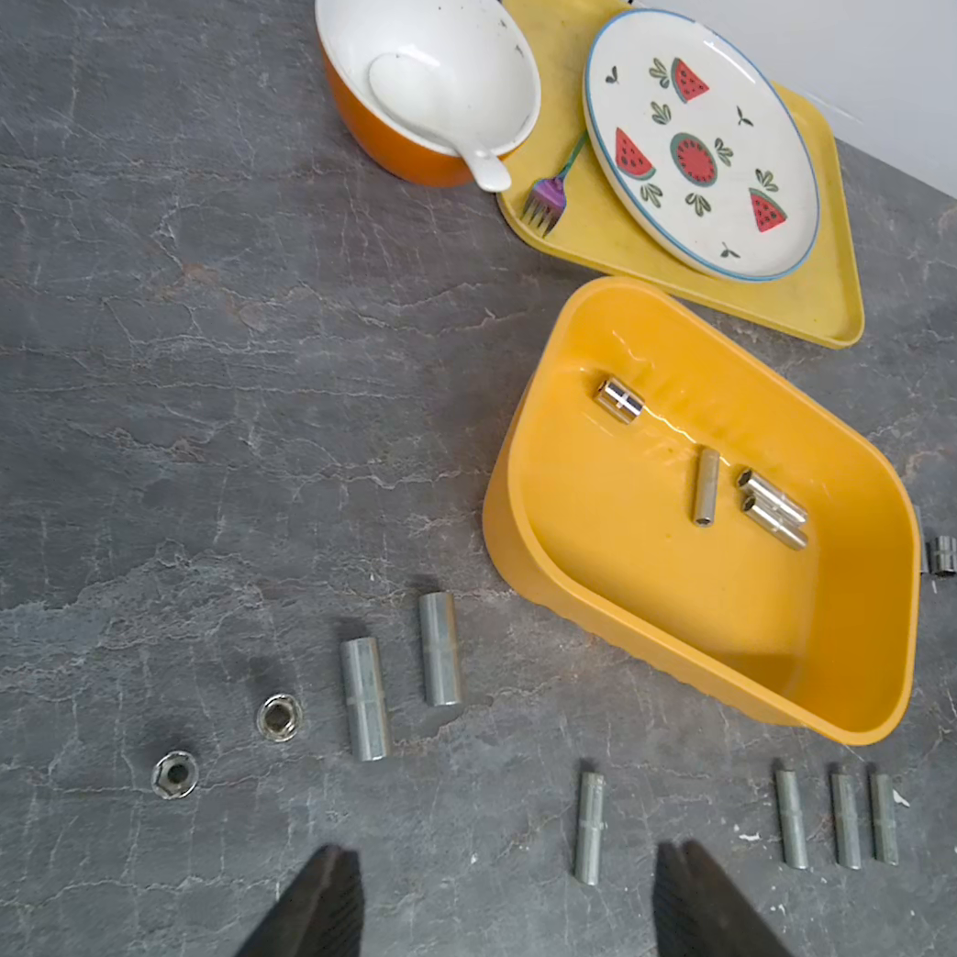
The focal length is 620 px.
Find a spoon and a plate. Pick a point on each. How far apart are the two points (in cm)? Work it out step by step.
Spoon: at (411, 91), depth ≈ 35.0 cm
Plate: at (698, 144), depth ≈ 45.0 cm
Offset across the image ≈ 19.7 cm
Depth offset = 45.0 − 35.0 = 10.0 cm
Total distance = √(offset across the image² + depth offset²) = √(19.7² + 10.0²) = 22.1 cm
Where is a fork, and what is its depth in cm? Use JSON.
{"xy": [545, 202], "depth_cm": 37.9}
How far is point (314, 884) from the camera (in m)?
0.08
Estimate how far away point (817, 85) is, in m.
0.54
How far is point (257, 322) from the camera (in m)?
0.30
